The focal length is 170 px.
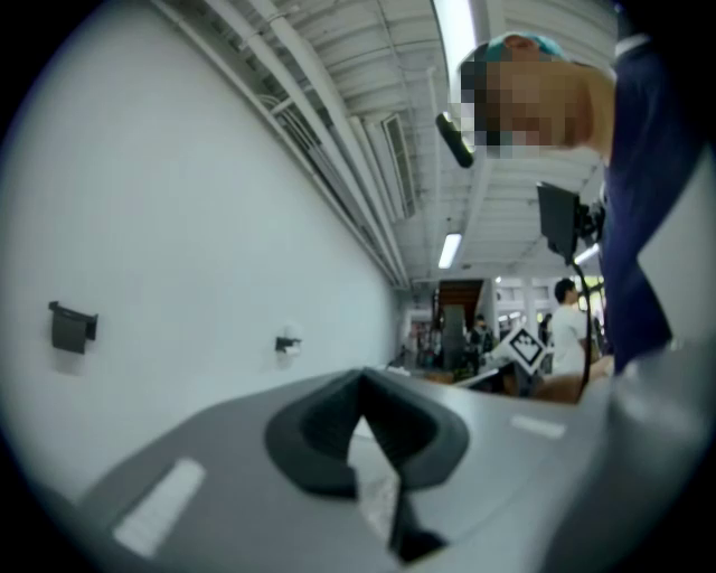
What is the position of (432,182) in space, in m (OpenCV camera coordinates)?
(0.837, -1.185, 1.668)

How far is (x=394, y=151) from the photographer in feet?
3.883

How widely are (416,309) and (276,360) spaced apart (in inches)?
174.02

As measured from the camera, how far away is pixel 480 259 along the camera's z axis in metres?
2.866

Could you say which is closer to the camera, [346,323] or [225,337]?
[225,337]

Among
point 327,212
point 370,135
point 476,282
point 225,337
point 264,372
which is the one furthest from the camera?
point 476,282

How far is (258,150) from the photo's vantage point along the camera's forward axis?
873 mm

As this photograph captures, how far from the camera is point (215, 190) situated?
0.658m

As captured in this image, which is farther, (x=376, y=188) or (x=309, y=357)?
(x=376, y=188)

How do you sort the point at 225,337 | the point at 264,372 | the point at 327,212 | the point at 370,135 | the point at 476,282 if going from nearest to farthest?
1. the point at 225,337
2. the point at 264,372
3. the point at 370,135
4. the point at 327,212
5. the point at 476,282

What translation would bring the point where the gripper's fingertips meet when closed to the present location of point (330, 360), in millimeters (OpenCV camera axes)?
(-305, 720, 1520)

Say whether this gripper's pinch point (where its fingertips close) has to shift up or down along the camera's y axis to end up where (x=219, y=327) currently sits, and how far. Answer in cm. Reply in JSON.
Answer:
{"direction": "down", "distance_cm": 15.9}

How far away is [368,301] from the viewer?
2.710 metres

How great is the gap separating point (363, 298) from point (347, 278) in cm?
55.5

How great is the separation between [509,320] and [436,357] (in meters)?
1.955

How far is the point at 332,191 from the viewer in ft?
5.284

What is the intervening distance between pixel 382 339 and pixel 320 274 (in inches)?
92.43

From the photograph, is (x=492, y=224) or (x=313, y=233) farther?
(x=492, y=224)

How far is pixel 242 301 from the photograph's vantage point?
83.5 cm

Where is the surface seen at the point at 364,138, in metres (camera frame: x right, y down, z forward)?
(0.036, -1.157, 1.065)

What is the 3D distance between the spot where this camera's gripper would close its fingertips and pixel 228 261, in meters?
0.985

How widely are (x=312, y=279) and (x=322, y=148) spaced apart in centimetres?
115.0

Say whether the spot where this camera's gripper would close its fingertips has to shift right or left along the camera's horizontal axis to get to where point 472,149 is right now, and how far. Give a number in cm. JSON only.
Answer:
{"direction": "right", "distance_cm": 90.2}

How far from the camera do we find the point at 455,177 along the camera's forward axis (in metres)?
1.528

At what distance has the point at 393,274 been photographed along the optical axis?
3.633 metres

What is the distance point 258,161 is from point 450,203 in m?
2.114

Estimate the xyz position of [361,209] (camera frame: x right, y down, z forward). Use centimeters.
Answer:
(2.6, -84.4, 176.8)
